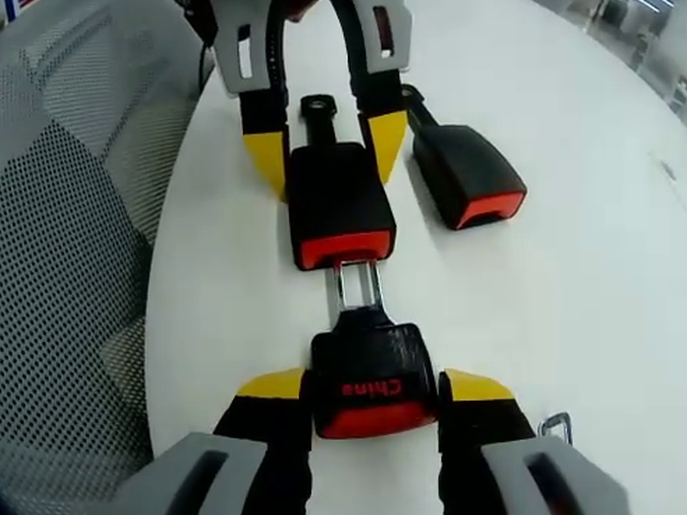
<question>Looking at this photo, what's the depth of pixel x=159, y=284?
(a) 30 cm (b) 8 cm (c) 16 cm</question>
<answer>(c)</answer>
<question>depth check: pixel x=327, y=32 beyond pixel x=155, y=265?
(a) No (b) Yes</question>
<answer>(b)</answer>
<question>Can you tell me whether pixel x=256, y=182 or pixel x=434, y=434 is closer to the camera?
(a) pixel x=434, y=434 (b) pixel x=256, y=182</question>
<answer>(a)</answer>
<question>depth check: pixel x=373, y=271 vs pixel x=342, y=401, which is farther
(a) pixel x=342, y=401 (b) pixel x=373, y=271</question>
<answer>(b)</answer>
